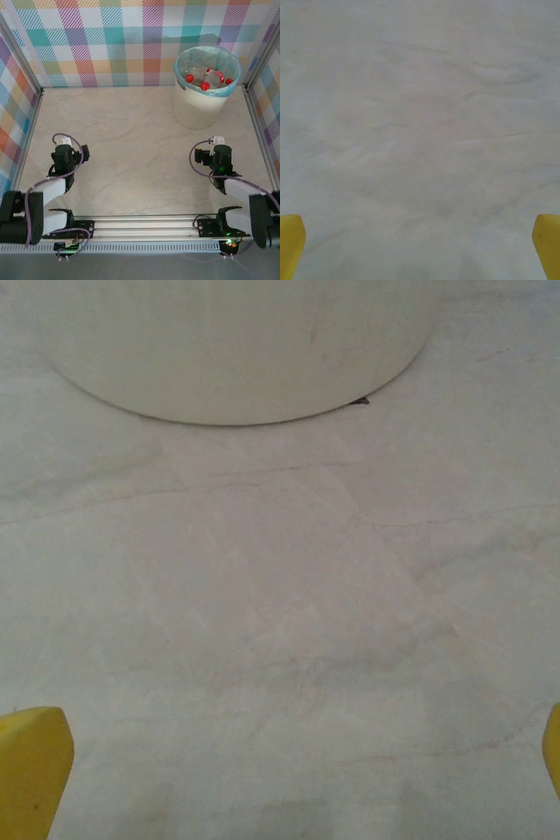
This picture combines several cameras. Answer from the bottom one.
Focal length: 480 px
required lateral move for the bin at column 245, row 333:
left
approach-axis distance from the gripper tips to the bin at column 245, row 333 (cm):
11.9
